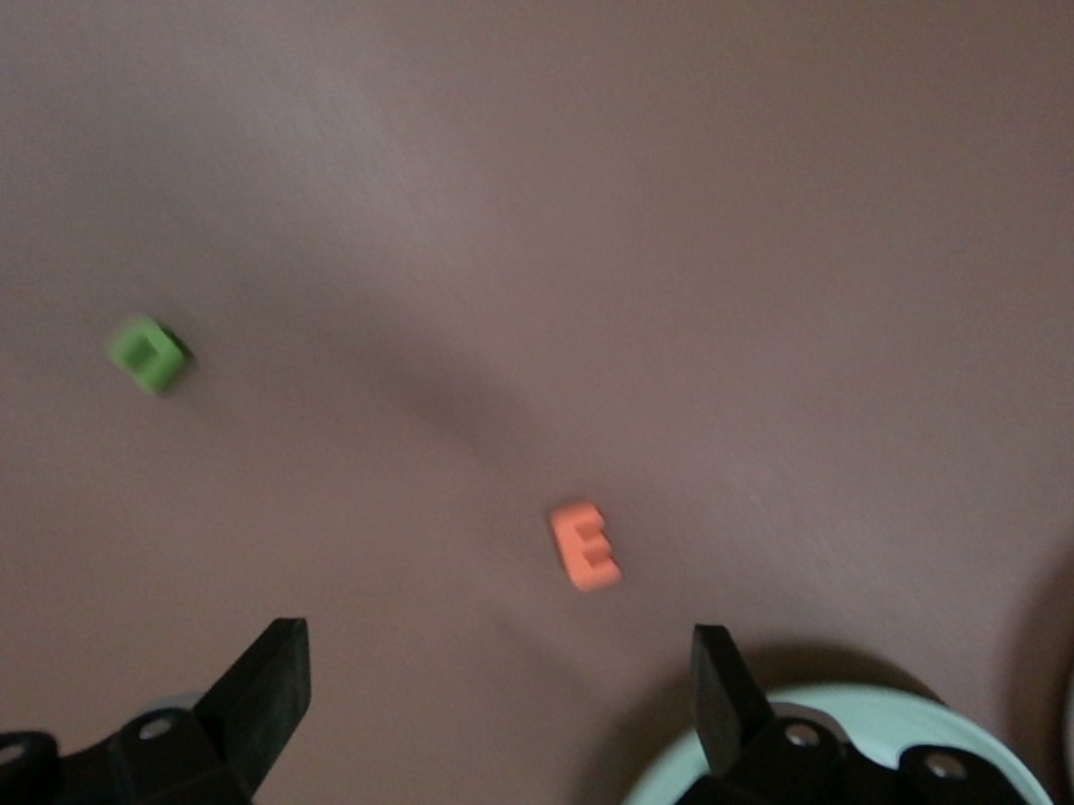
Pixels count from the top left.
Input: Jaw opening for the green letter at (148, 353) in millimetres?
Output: 29
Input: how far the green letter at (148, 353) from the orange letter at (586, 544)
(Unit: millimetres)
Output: 201
